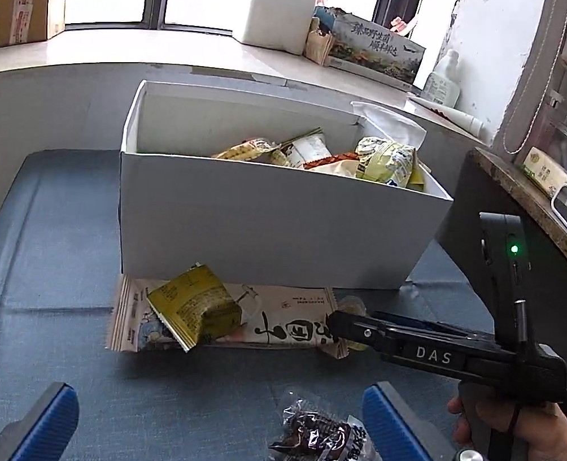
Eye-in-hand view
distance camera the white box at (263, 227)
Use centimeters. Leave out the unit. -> 26.4
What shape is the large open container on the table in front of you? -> Rectangular box
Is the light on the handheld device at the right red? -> No, it's green.
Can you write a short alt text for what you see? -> A hand holds a black DAS gripper near wrapped snacks and an open white box on a dark blue-grey surface.
